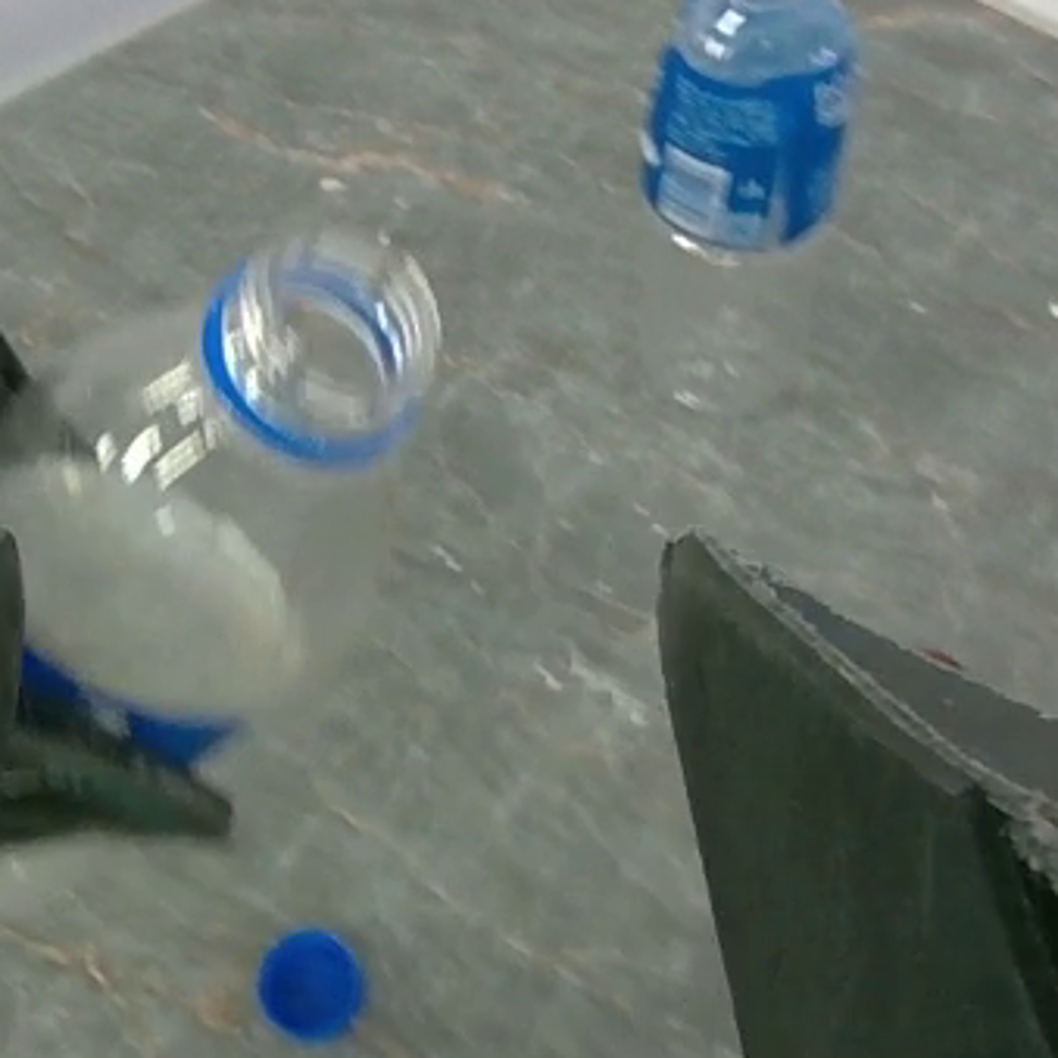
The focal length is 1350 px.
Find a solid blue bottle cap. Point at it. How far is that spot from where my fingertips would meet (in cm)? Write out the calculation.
Where the fingertips would meet: at (341, 556), depth ≈ 15.0 cm
Solid blue bottle cap: at (310, 984), depth ≈ 40.7 cm
Forward = object depth − fingertip depth = 40.7 − 15.0 = 25.7 cm
Right of the fingertips ≈ -1.2 cm
Down from the fingertips ≈ 15.9 cm
Straight-line distance = √(forward² + right² + down²) = √(25.7² + (-1.2)² + 15.9²) = 30.2 cm
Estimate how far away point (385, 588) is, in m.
0.499
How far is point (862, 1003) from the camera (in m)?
0.092
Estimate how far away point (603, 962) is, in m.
0.402
